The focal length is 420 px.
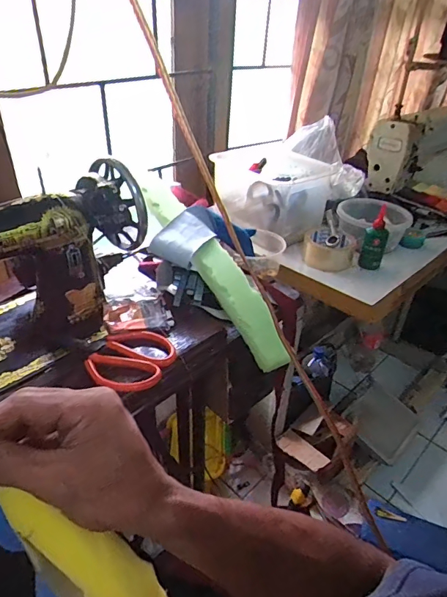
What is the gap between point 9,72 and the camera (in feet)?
2.319

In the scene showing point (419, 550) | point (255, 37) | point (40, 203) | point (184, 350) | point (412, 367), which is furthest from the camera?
point (412, 367)

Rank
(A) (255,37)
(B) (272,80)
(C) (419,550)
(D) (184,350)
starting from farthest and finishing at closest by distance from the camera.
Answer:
(B) (272,80) > (A) (255,37) > (C) (419,550) > (D) (184,350)

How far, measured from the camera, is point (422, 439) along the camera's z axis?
133.2 centimetres

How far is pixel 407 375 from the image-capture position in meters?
1.638

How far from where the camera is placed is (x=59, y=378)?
0.527m

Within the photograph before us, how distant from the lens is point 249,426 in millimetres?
1304

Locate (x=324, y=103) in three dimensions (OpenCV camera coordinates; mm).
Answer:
(271, -523, 1136)

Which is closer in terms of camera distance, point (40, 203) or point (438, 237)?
point (40, 203)

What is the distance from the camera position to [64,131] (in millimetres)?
879

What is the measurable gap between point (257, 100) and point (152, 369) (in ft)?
2.999

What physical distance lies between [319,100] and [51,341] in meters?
0.952

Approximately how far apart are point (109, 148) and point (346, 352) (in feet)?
3.944

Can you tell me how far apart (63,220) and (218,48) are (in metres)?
0.597

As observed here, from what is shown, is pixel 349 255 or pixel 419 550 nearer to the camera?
pixel 349 255

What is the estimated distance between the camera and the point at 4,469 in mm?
241

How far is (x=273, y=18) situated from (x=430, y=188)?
0.586m

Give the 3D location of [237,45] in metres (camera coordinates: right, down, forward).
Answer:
(0.035, -0.619, 1.033)

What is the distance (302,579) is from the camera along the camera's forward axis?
13.00 inches

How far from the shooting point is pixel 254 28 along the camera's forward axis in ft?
3.255

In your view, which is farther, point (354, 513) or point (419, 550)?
point (354, 513)

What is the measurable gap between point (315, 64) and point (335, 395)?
45.03 inches

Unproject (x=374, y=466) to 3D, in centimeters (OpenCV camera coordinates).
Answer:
(42.9, 47.9, 120.4)
